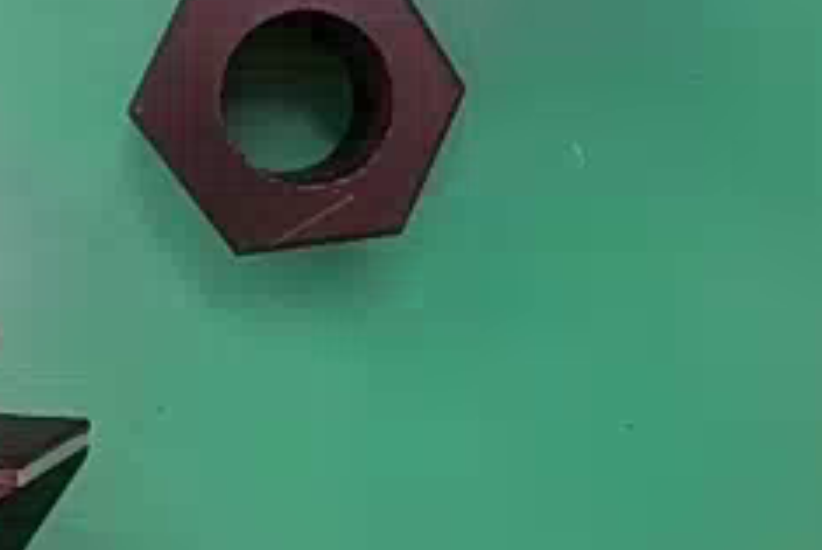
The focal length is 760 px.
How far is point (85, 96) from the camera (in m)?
0.25
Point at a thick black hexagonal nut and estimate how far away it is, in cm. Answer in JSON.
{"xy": [341, 201], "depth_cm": 22.5}
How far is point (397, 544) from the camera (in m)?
0.30
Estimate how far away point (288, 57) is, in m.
0.27
